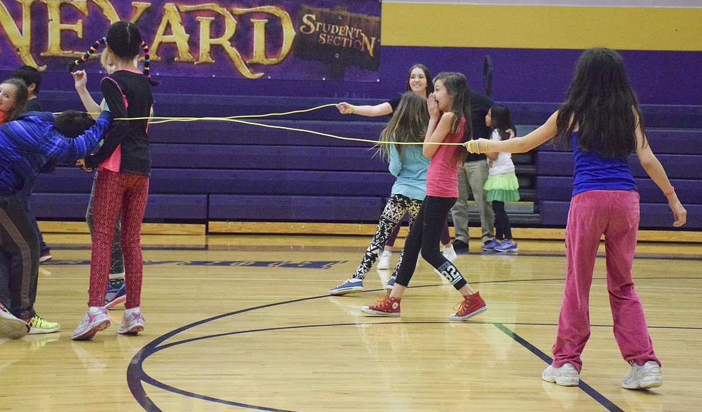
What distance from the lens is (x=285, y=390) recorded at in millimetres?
5406

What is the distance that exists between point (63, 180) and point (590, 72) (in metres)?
11.1

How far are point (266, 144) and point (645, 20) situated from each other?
497 centimetres

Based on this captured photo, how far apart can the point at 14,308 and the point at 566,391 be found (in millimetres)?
2879

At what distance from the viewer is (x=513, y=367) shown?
6205 millimetres

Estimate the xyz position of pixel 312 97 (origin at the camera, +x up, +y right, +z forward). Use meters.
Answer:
(1.28, -0.45, 17.56)

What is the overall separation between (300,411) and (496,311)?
12.7 feet

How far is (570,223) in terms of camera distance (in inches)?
228

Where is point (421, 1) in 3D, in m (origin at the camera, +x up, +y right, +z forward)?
(2.46, 0.85, 17.91)

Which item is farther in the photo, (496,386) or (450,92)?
(450,92)

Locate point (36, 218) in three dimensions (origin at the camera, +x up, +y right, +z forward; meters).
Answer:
(-0.14, -3.35, 15.86)

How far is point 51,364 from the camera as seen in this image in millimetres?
6053

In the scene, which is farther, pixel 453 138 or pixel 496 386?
pixel 453 138

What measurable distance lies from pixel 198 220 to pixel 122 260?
783 centimetres

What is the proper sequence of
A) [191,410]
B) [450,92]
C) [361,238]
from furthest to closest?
[361,238] → [450,92] → [191,410]

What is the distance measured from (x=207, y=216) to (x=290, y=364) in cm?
1017

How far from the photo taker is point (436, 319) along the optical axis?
26.7ft

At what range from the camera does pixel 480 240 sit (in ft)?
52.8

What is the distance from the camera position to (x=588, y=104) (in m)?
5.62

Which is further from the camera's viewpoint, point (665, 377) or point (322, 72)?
point (322, 72)

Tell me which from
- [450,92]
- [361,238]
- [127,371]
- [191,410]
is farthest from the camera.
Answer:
[361,238]

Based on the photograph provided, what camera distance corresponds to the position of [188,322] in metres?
7.73

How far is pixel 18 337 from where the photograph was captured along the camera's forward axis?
6991 mm
